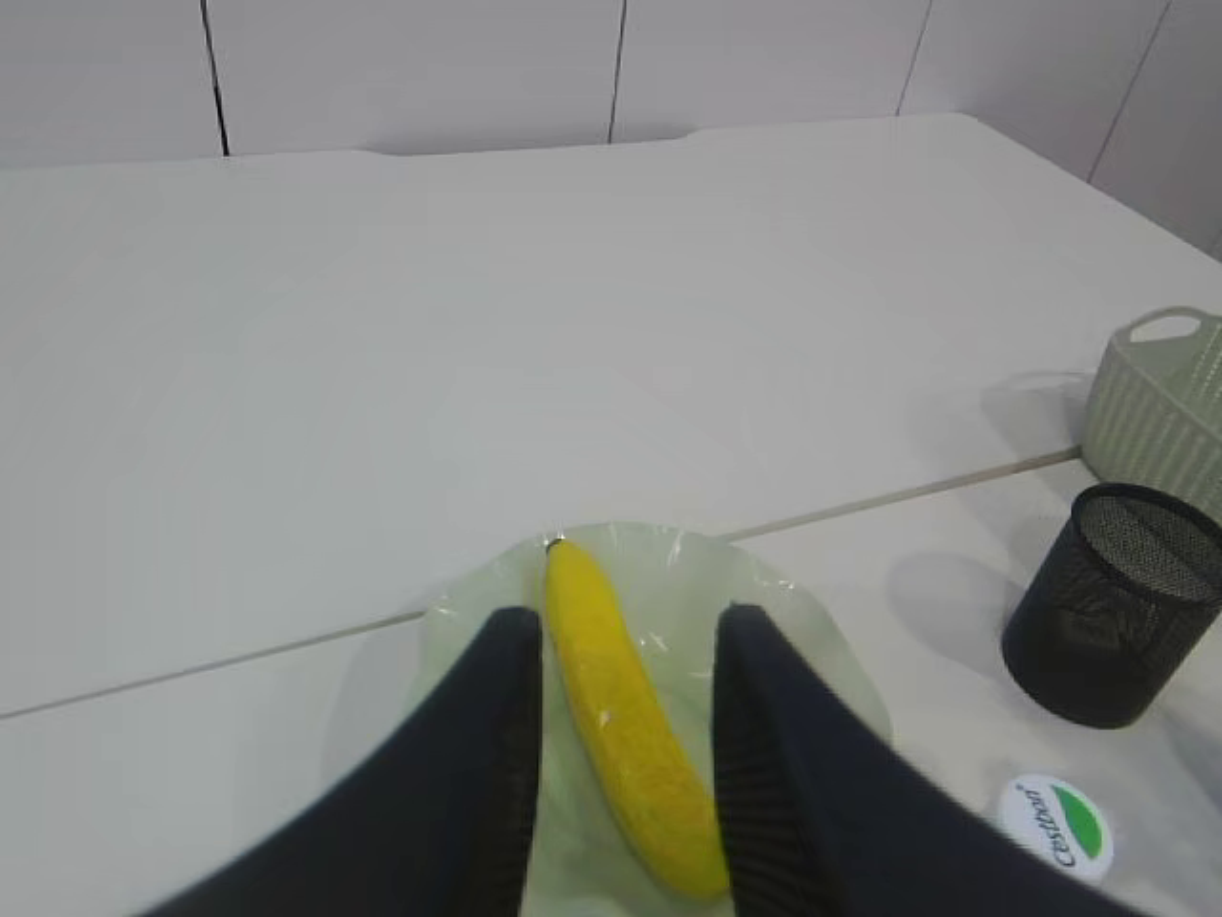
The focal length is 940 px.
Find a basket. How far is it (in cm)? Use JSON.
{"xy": [1156, 396], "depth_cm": 60.2}
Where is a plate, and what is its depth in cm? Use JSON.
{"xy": [676, 577], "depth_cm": 50.2}
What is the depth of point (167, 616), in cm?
49.7
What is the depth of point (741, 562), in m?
0.495
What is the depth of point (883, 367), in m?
0.757
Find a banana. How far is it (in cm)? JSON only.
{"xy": [659, 801], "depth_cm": 39.9}
